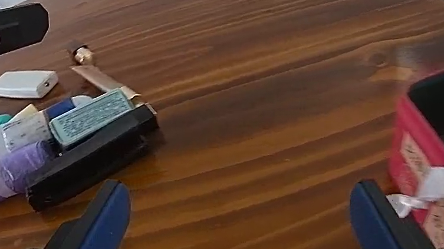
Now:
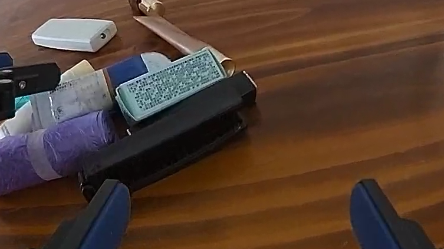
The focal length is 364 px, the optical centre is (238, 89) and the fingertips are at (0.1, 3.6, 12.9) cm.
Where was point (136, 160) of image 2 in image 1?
[62, 176]
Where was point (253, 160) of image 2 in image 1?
[154, 170]
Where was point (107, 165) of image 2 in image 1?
[39, 180]
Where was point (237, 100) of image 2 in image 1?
[135, 125]
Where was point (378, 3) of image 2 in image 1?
[273, 35]
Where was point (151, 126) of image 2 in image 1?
[74, 149]
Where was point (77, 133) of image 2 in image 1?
[24, 159]
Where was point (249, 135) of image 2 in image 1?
[153, 151]
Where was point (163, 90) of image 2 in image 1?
[84, 121]
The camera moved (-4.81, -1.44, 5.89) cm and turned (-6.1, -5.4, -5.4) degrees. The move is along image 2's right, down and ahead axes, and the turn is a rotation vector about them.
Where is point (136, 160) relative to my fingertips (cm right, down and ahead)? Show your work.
Match in image 1: (62, 176)
Lens distortion: too large to triangulate
Estimated depth ≈ 18.3 cm
Right of the camera ≈ -5.4 cm
Down from the camera ≈ 3.7 cm
From the fingertips = (right, down, depth) - fingertips = (-5.4, 3.7, 18.3) - (0.1, 3.6, 12.9) = (-5.5, 0.1, 5.4) cm
Between the fingers? no
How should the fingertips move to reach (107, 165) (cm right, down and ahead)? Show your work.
Match in image 1: (39, 180)
Lens distortion: too large to triangulate
Estimated depth ≈ 17.8 cm
Right of the camera ≈ -6.8 cm
Down from the camera ≈ 3.9 cm
From the fingertips = (right, down, depth) - fingertips = (-6.8, 3.9, 17.8) - (0.1, 3.6, 12.9) = (-6.9, 0.3, 4.9) cm
Between the fingers? no
